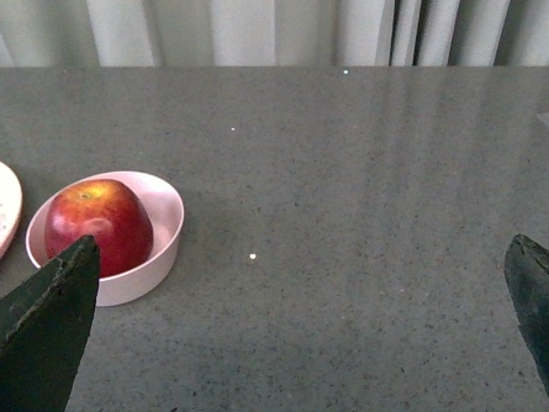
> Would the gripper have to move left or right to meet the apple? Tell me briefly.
Left, I think.
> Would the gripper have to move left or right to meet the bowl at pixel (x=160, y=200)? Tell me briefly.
Left, I think.
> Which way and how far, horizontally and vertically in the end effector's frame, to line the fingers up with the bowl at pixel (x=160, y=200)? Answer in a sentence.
The gripper should go 96 millimetres to the left and 187 millimetres down.
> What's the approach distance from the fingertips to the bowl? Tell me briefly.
Approx. 263 millimetres.
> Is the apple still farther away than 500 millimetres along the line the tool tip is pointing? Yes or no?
No
